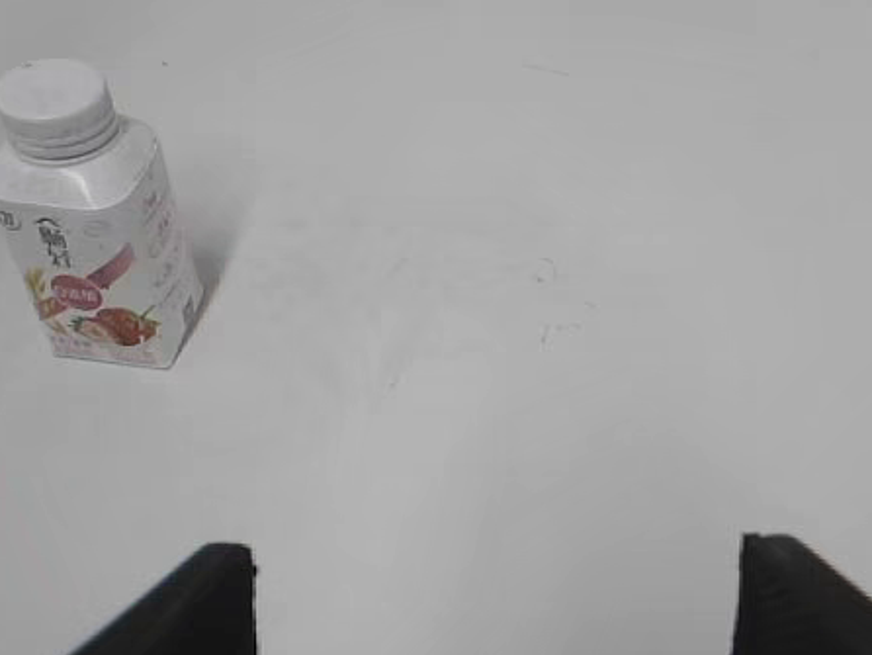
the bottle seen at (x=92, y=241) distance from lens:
37 centimeters.
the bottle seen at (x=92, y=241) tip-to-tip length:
13 centimeters.
